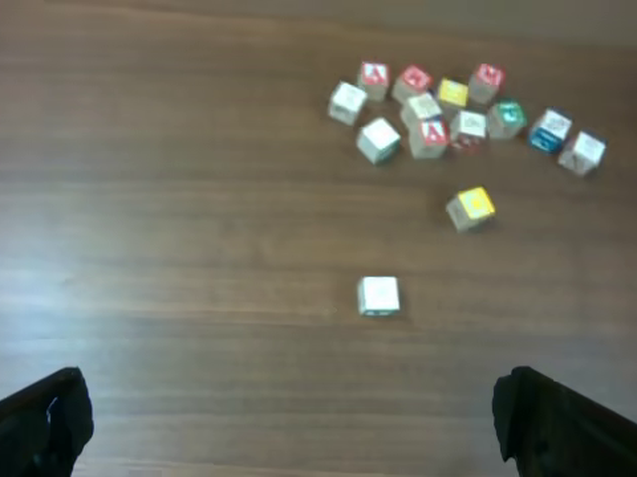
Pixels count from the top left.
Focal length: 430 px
- What depth would a depth sensor at the camera report for the point at (380, 272) (inches)?
= 17.2
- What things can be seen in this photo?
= Small cubes with white, red, yellow, green and blue faces lie on a brown wood-look surface, with two black gripper fingers at the lower corners.
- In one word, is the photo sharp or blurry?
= Blurry
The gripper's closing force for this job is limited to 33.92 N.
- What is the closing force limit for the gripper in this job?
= 33.92 N
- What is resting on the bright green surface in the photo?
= The surface is brown and looks like wood, not bright green, and small blocks are resting on it.
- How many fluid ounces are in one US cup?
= One US cup holds 8 US fluid ounces.
